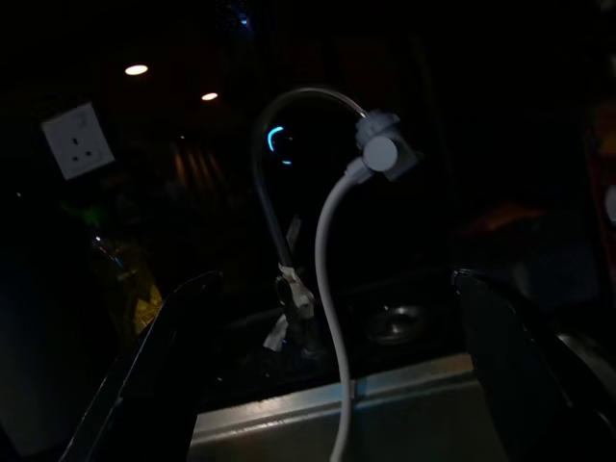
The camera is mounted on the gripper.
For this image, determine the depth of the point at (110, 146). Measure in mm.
About 515 mm.
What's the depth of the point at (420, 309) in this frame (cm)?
Somewhere near 49.0 cm.
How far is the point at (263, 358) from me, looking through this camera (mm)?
516 mm from the camera.
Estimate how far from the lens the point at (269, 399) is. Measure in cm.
Around 46.0 cm.
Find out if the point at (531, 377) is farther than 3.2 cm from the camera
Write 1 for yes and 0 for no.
1
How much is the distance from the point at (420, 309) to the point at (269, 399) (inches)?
Best guess: 8.4 in.
